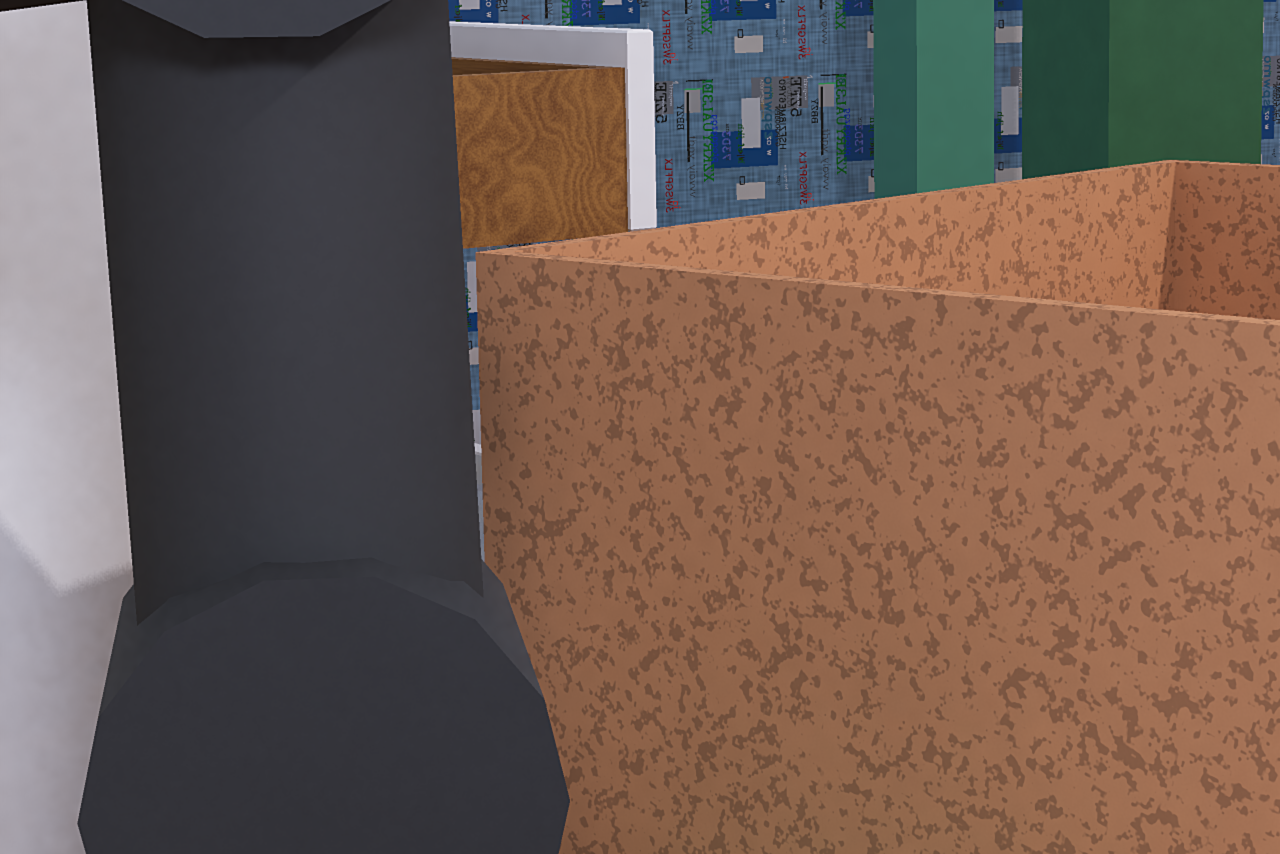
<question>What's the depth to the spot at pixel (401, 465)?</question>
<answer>66.0 cm.</answer>
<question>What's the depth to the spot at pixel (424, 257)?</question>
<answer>65.9 cm.</answer>
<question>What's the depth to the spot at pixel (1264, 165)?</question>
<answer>118.7 cm.</answer>
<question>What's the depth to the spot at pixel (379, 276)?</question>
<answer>65.1 cm.</answer>
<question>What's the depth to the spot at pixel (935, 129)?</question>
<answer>316.5 cm.</answer>
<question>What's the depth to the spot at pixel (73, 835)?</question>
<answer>103.4 cm.</answer>
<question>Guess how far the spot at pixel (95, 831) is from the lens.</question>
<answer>64.1 cm.</answer>
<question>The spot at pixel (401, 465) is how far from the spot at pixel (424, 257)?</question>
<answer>4.7 cm.</answer>
